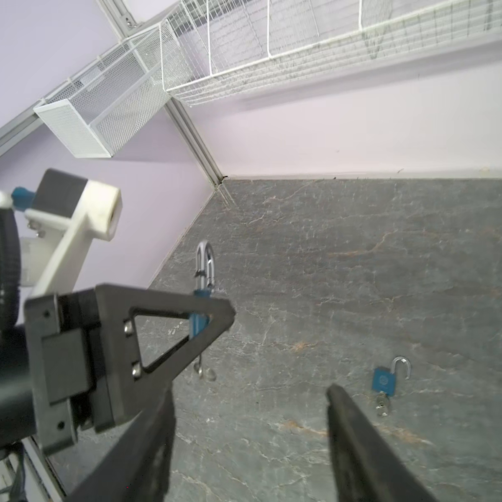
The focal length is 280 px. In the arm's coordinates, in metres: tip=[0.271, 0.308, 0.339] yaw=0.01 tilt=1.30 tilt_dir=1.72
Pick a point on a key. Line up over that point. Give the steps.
Key: at (382, 402)
Going straight down, the gripper lands: below the picture
Gap right in the picture ≈ 0.032 m
Gap up in the picture ≈ 0.087 m
Picture right, in the arm's axes = (cos(yaw), sin(yaw)) = (cos(0.01), sin(0.01)) = (1.000, 0.010)
Picture up, in the arm's axes = (-sin(yaw), cos(yaw)) = (-0.010, 1.000)
Move = gap right × picture right + gap up × picture up = 0.032 × (1.000, 0.010) + 0.087 × (-0.010, 1.000) = (0.031, 0.087) m
New position = tip + move = (0.271, 0.308) + (0.031, 0.087) = (0.302, 0.395) m
Length of the move = √(0.031² + 0.087²) = 0.092 m
Already lined up (within 0.02 m)? 0.092 ≥ 0.02, so no
